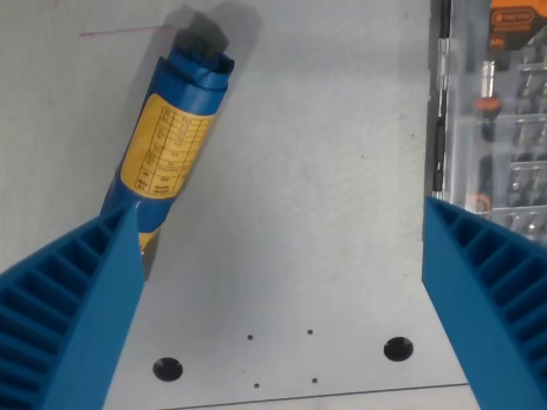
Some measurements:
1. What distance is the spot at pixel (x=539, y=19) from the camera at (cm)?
33.6 centimetres.
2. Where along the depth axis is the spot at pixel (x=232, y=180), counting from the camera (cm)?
38.5 centimetres.
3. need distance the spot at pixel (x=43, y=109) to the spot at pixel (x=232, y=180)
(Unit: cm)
10.2 centimetres.
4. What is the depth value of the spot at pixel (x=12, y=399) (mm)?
101 millimetres.
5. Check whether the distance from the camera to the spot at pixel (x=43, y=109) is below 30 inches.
Yes.
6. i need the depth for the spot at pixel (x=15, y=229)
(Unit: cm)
39.8 centimetres.
